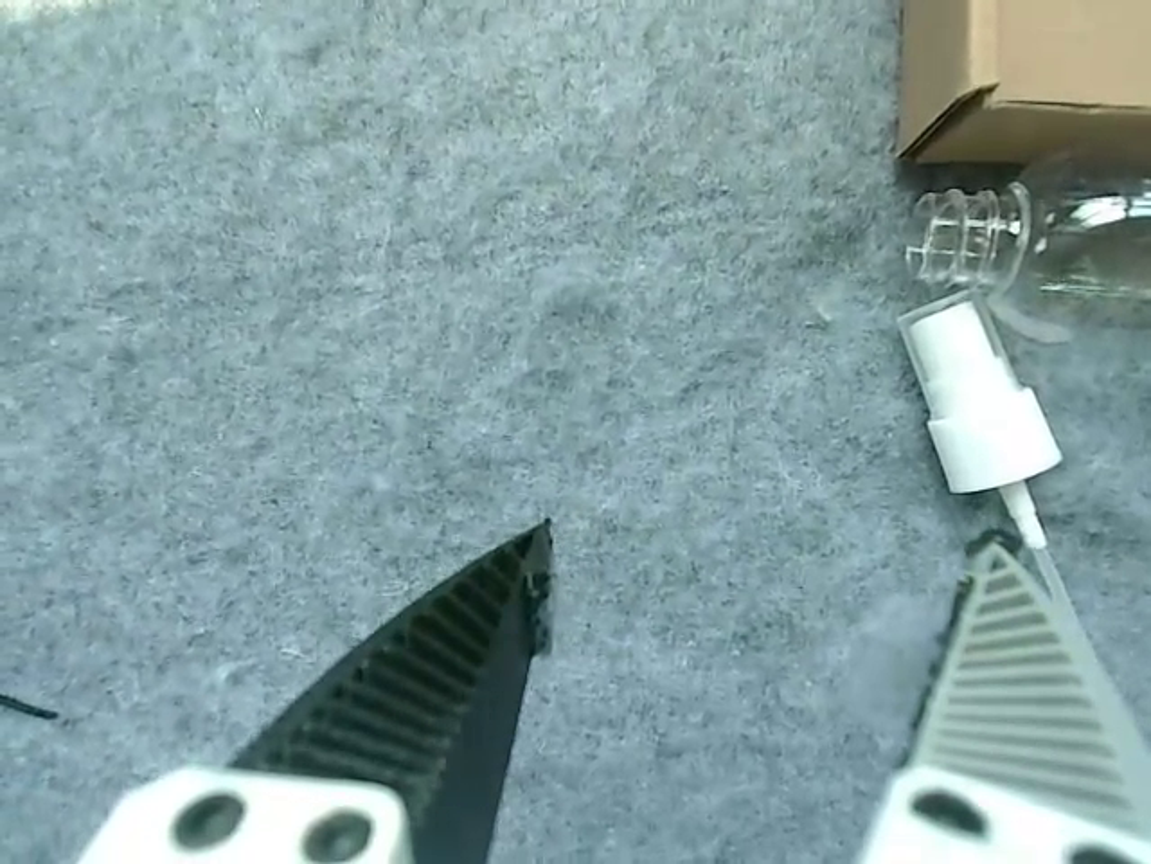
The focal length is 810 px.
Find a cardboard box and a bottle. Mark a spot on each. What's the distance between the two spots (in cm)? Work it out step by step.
Cardboard box: pixel (1009, 80), depth: about 14.3 cm
Bottle: pixel (1052, 247), depth: about 15.7 cm
Offset in the image plane: about 3.1 cm
Depth offset = 15.7 - 14.3 = 1.4 cm
Total distance = sqrt(offset in the image plane^2 + depth offset^2) = sqrt(3.1^2 + 1.4^2) = 3.4 cm
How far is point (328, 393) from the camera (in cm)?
20.0
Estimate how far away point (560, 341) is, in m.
0.193
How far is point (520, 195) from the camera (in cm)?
19.3
